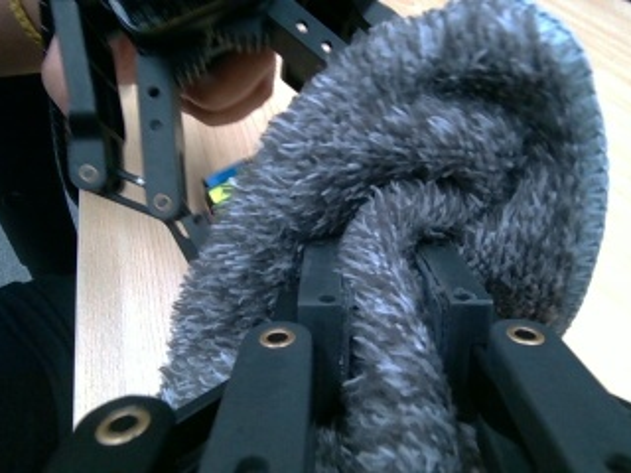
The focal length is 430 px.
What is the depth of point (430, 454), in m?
0.066
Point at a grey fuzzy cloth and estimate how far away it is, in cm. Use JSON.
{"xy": [432, 142], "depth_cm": 8.6}
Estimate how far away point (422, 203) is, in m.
0.090
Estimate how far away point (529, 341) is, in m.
0.068
